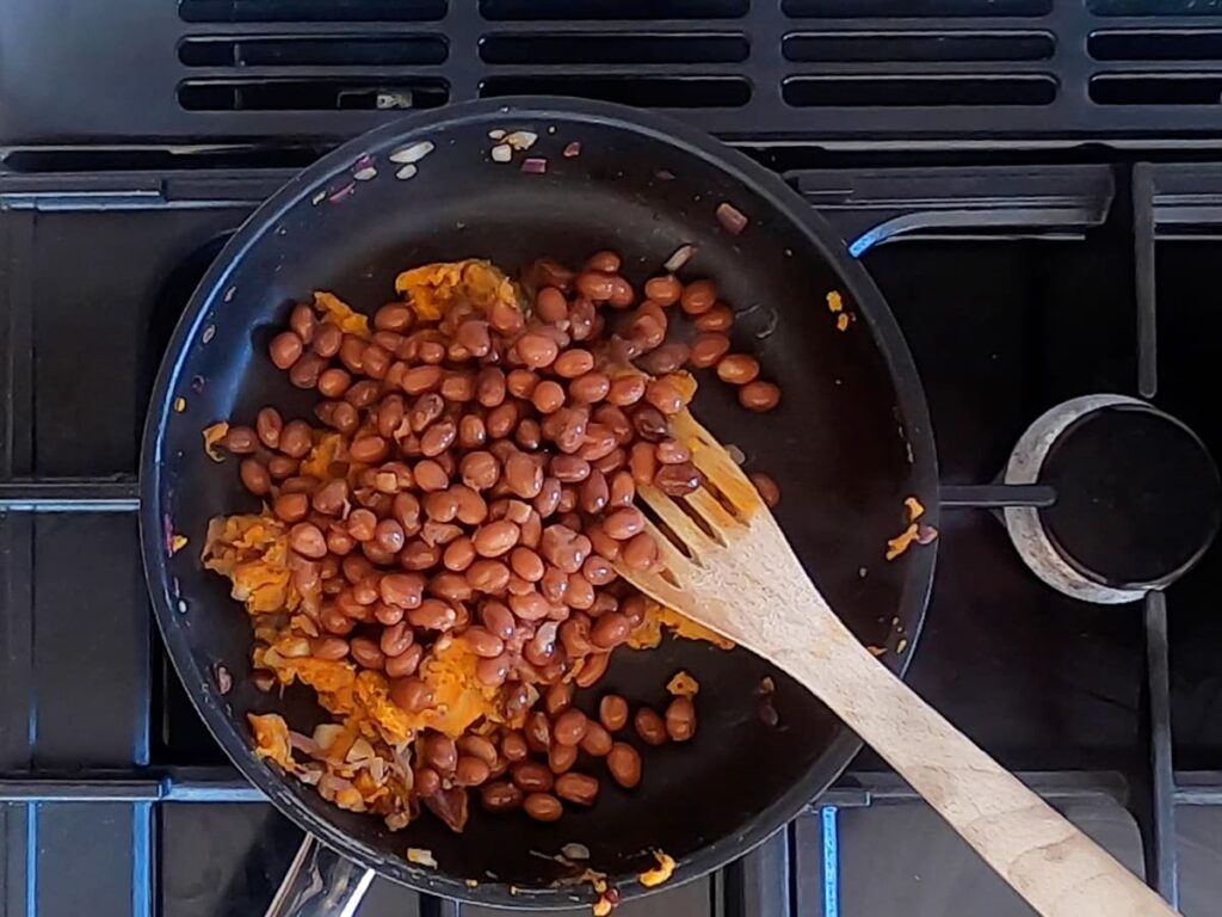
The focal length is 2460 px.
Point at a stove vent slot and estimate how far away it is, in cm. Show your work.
Position in the image: (917, 91)
Opposite edges: (782, 91), (1056, 91)
Apparent size = 1056 - 782 = 274 px
Actual size ≈ 10.1 cm
Distance from the camera = focal length · actual size / apparent size = 2460 · 10.1 / 274 = 90.7 cm
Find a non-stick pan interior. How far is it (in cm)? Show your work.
Position in the image: (787, 443)
Opposite edges: (316, 167), (835, 773)
Apparent size = √((835 - 316)² + (773 - 167)²) = 798 px
Actual size ≈ 29.4 cm
Distance from the camera = focal length · actual size / apparent size = 2460 · 29.4 / 798 = 90.6 cm
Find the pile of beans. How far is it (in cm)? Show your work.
Position in the image: (495, 506)
Opposite edges: (437, 810), (529, 266)
Apparent size = √((529 - 437)² + (810 - 266)²) = 552 px
Actual size ≈ 19.8 cm
Distance from the camera = focal length · actual size / apparent size = 2460 · 19.8 / 552 = 88.2 cm
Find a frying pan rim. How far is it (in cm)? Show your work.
Position in the image: (316, 183)
Opposite edges: (224, 751), (812, 213)
Apparent size = √((812 - 224)² + (751 - 213)²) = 797 px
Actual size ≈ 27.2 cm
Distance from the camera = focal length · actual size / apparent size = 2460 · 27.2 / 797 = 84.0 cm
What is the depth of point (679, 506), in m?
0.882
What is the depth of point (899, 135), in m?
0.896
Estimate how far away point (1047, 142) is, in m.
0.898
